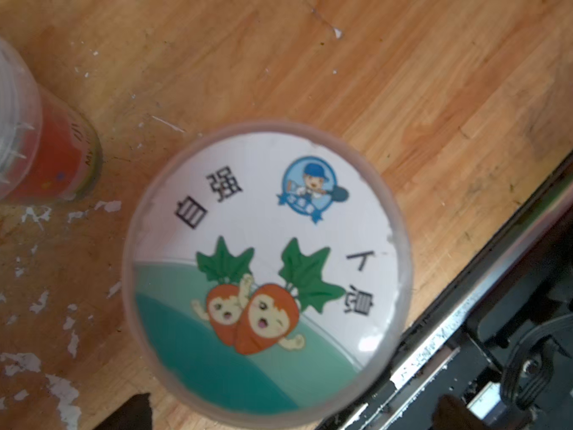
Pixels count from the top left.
Would a 52 mm slot accommodate the seed container widthwise? Reply YES or NO.
=> NO
How far apart, point to point, are the black frame rail at (516, 273) and the seed container at (267, 274), in mm?
=> Just about 171 mm.
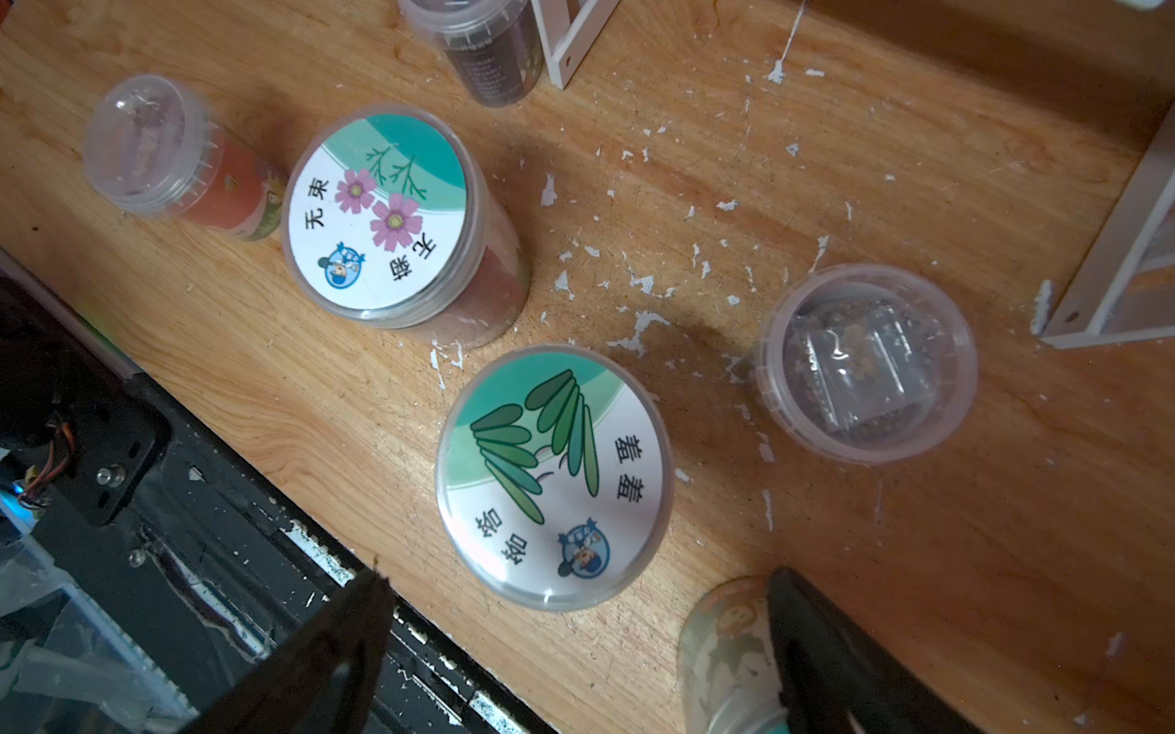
Would a 60 mm slot accommodate the leaf-labelled seed jar widthwise? Reply YES or NO.
=> NO
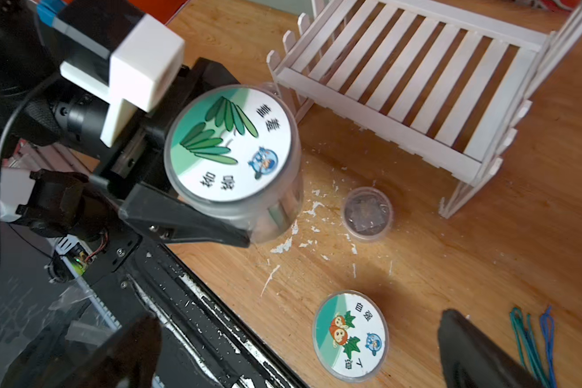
Would a 30 mm slot accommodate the small lidless pot widthwise? Reply YES or NO.
=> NO
